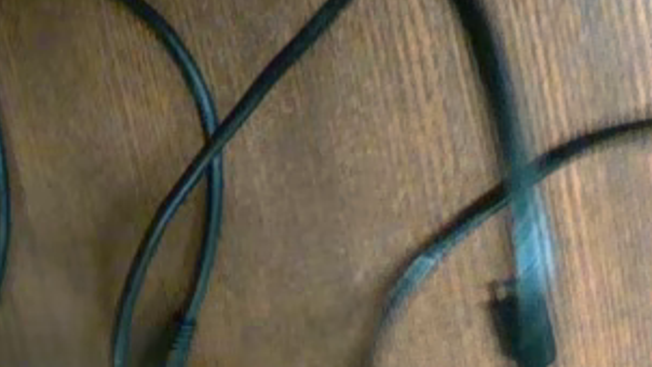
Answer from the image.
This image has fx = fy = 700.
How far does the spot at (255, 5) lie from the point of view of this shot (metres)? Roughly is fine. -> 0.23
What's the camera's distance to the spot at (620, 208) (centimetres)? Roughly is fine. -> 20
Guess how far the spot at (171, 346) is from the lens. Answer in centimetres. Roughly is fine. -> 27
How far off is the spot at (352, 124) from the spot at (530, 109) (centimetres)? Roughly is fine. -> 5
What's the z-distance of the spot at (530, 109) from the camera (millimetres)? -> 206
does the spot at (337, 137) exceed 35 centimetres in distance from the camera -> no
